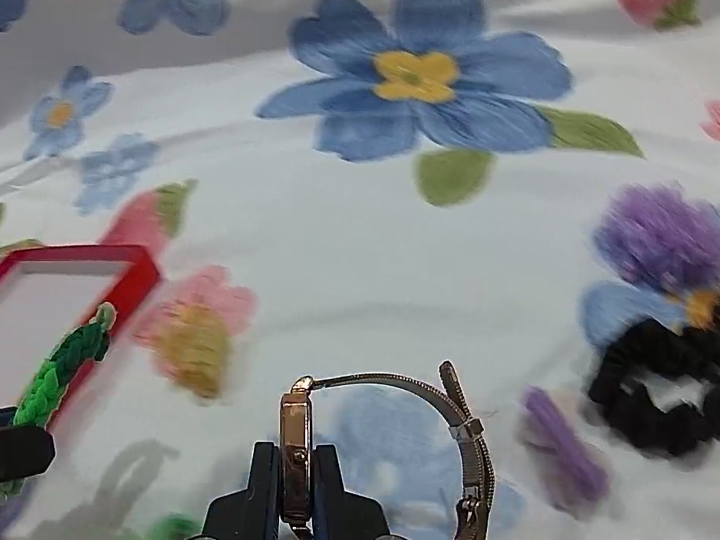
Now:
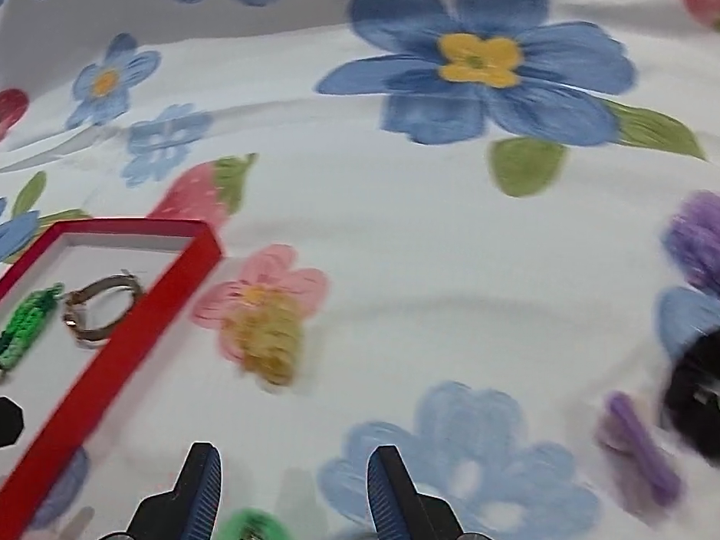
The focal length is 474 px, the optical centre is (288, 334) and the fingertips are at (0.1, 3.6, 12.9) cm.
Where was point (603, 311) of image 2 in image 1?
[524, 311]
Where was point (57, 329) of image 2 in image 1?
[11, 354]
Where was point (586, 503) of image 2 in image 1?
[507, 500]
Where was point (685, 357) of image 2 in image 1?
[610, 350]
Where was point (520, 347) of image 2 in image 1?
[438, 350]
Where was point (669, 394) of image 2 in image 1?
[595, 388]
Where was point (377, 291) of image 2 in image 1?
[301, 304]
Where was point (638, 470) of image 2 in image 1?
[561, 465]
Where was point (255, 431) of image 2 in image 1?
[184, 442]
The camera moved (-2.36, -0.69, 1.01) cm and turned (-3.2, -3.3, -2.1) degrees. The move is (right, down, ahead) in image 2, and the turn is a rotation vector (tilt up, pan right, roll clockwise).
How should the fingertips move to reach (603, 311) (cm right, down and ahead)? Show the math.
In image 1: (524, 311)
Lens distortion: too large to triangulate
Depth by eye ≈ 18.6 cm
Right of the camera ≈ 14.7 cm
Down from the camera ≈ -1.1 cm
From the fingertips = (right, down, depth) - fingertips = (14.7, -1.1, 18.6) - (0.1, 3.6, 12.9) = (14.6, -4.7, 5.7) cm
Is that point where the fingertips would close? no
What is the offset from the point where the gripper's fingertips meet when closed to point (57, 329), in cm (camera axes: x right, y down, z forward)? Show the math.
In image 1: (11, 354)
Lens distortion: too large to triangulate
Depth by eye ≈ 32.1 cm
Right of the camera ≈ -17.1 cm
Down from the camera ≈ -0.4 cm
From the fingertips = (right, down, depth) - fingertips = (-17.1, -0.4, 32.1) - (0.1, 3.6, 12.9) = (-17.2, -4.0, 19.2) cm
Is that point where the fingertips would close? no
